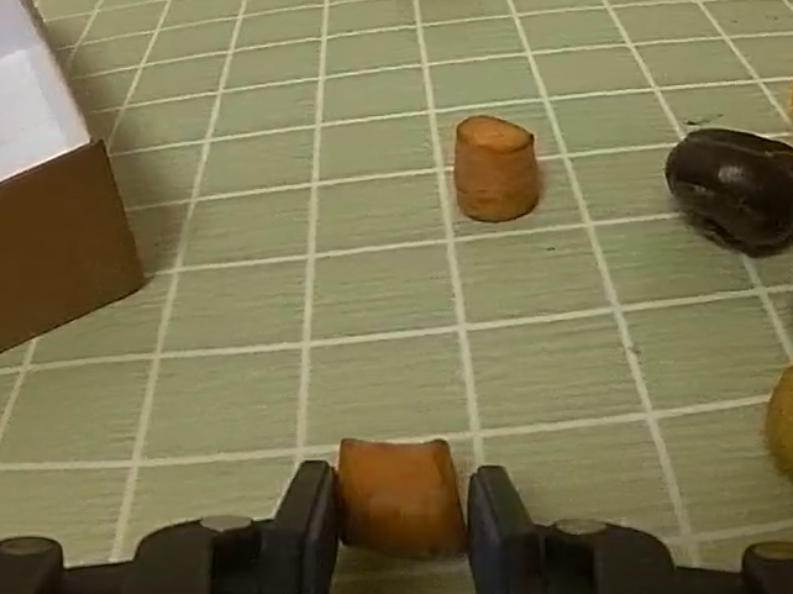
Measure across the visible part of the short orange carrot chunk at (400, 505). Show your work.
Real size ≈ 1.9 cm
Opposite edges: (400, 442), (400, 558)
Size in pixels = 558 - 442 = 116 px
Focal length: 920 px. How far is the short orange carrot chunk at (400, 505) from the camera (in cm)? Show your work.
Distance from the camera = focal length · real size / size in pixels = 920 · 1.9 / 116 = 15.1 cm
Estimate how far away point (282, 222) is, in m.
0.262
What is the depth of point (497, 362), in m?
0.210
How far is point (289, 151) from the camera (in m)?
0.292
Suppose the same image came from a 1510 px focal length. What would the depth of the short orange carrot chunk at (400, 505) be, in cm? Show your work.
Distance from the camera = focal length · real size / size in pixels = 1510 · 1.9 / 116 = 24.7 cm
